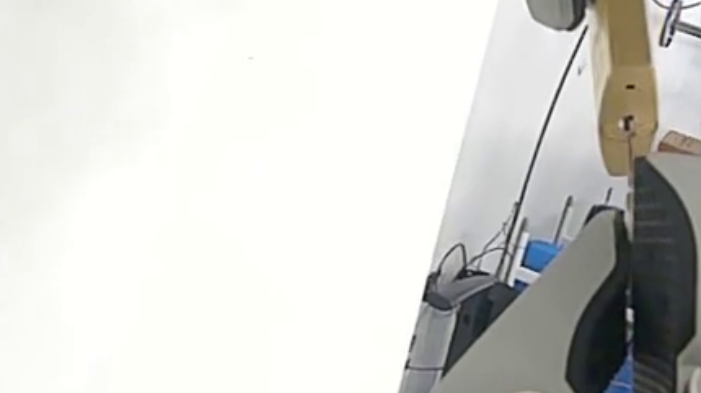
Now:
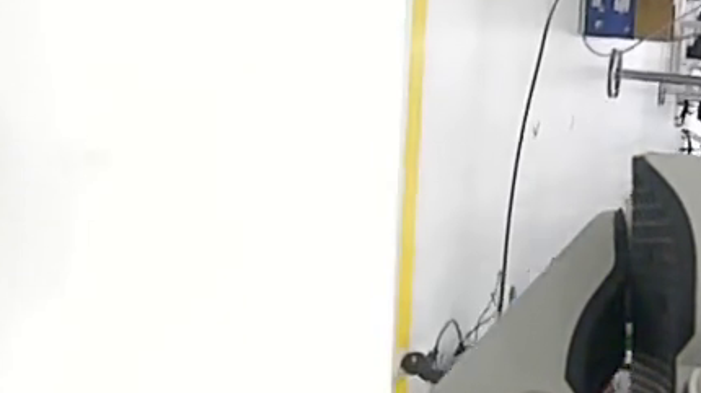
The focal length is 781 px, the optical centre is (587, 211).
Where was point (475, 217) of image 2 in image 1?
[506, 143]
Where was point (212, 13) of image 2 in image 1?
[292, 92]
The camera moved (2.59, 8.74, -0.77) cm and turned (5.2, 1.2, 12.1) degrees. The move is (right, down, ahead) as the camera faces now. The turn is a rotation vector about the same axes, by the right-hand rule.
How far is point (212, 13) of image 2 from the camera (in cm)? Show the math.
In image 1: (292, 92)
Lens distortion: too large to triangulate
Estimated depth ≈ 31.1 cm
